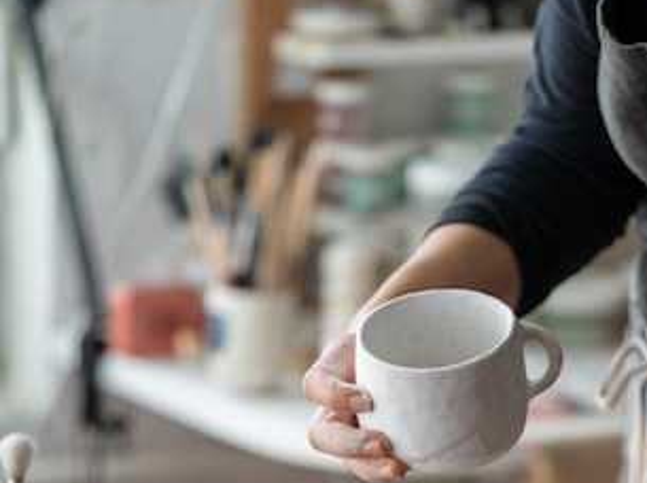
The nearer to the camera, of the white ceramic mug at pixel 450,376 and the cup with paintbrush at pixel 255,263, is the white ceramic mug.
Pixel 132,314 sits 3.61 m from the camera.
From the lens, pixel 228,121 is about 3.93 m away.
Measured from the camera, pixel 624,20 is 2.17 m away.
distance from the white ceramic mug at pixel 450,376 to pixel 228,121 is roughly 2.00 m
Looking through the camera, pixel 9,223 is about 3.88 m away.
